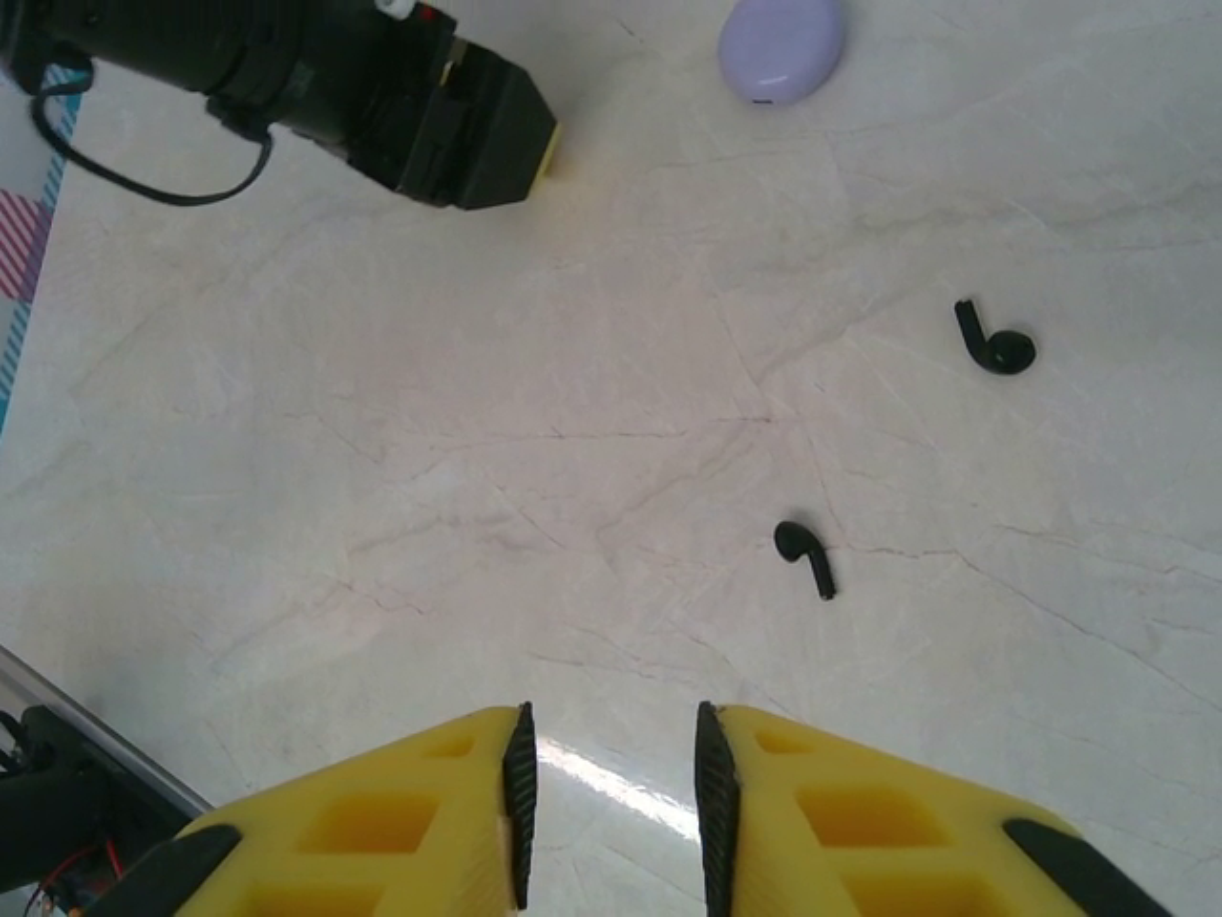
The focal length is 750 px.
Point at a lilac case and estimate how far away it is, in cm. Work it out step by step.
Location: (783, 46)
Endpoints: (718, 52), (841, 52)
Apparent size = 841 - 718 = 123 px
Physical size ≈ 4.9 cm
Distance = focal length × physical size / apparent size = 750 × 4.9 / 123 = 29.9 cm
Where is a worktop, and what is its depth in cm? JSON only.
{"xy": [382, 478], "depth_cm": 39.3}
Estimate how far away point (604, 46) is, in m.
0.35
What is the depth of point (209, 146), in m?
0.51
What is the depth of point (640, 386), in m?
0.33
